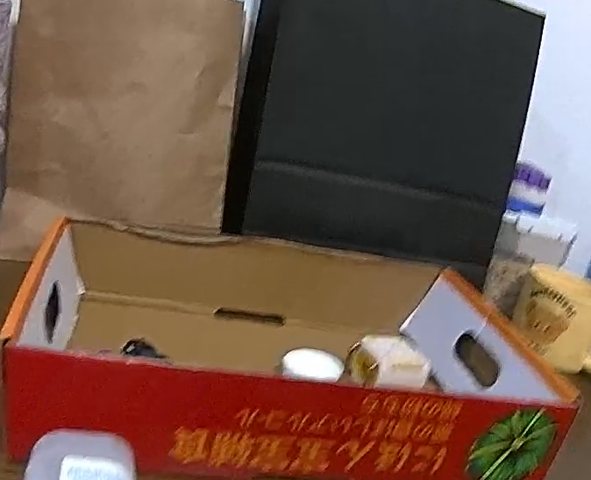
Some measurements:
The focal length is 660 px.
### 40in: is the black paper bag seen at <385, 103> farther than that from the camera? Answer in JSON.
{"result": false}

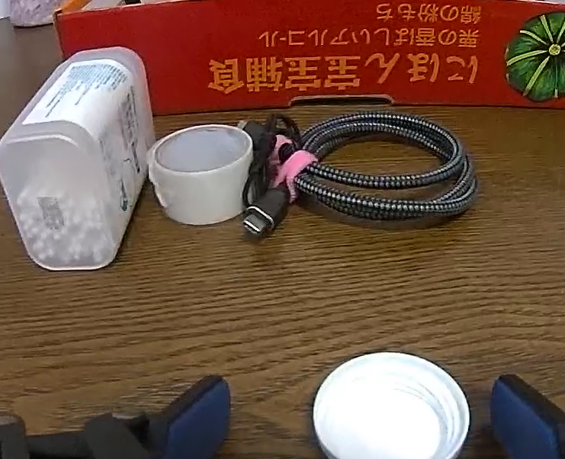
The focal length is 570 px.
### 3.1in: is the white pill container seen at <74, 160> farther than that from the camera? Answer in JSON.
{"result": true}

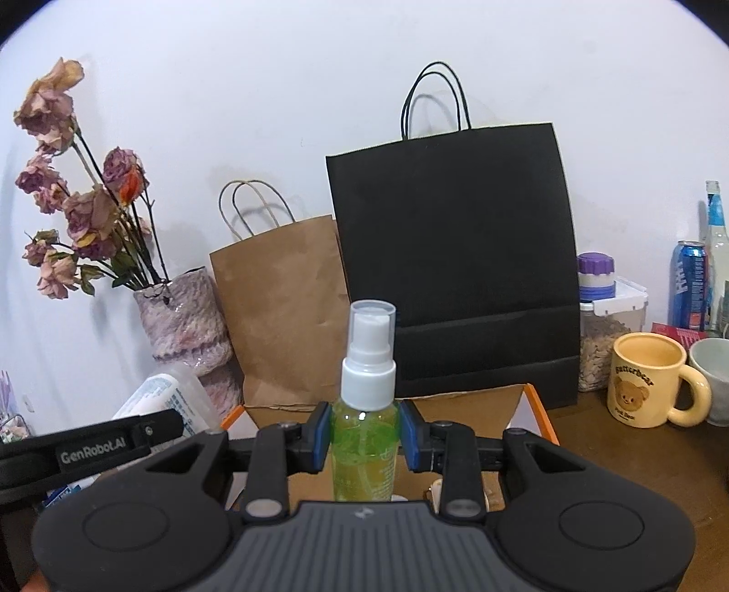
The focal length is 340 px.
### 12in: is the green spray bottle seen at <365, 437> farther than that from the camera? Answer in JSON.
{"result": false}

